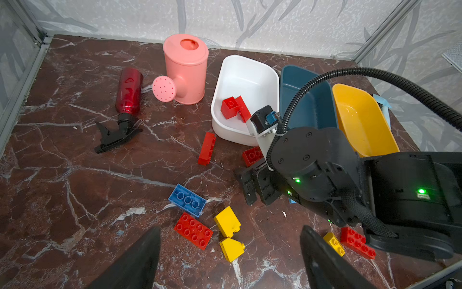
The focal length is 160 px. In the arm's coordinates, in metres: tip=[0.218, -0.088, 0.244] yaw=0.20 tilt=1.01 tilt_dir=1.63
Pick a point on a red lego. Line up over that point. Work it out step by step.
Red lego: at (190, 228)
Where the gripper would land: (200, 243)
Error right in the picture ≈ -0.019 m
Error up in the picture ≈ 0.022 m
Picture right, in the arm's axes = (cos(yaw), sin(yaw)) = (cos(0.20), sin(0.20)) = (0.980, 0.199)
Picture up, in the arm's axes = (-sin(yaw), cos(yaw)) = (-0.199, 0.980)
Move = error right × picture right + error up × picture up = -0.019 × (0.980, 0.199) + 0.022 × (-0.199, 0.980) = (-0.023, 0.018) m
Target = tip + move = (0.218, -0.088) + (-0.023, 0.018) = (0.195, -0.070) m
Distance to move = √((-0.023)² + 0.018²) = 0.029 m
Lined up to begin with (within 0.02 m)? 0.029 ≥ 0.02, so no
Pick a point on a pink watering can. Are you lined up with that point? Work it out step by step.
Pink watering can: at (182, 85)
Where the gripper would land: (200, 243)
Error right in the picture ≈ -0.067 m
Error up in the picture ≈ 0.283 m
Picture right, in the arm's axes = (cos(yaw), sin(yaw)) = (cos(0.20), sin(0.20)) = (0.980, 0.199)
Picture up, in the arm's axes = (-sin(yaw), cos(yaw)) = (-0.199, 0.980)
Move = error right × picture right + error up × picture up = -0.067 × (0.980, 0.199) + 0.283 × (-0.199, 0.980) = (-0.122, 0.264) m
Target = tip + move = (0.218, -0.088) + (-0.122, 0.264) = (0.096, 0.176) m
Distance to move = √((-0.122)² + 0.264²) = 0.291 m
Lined up (within 0.02 m)? 0.291 ≥ 0.02, so no
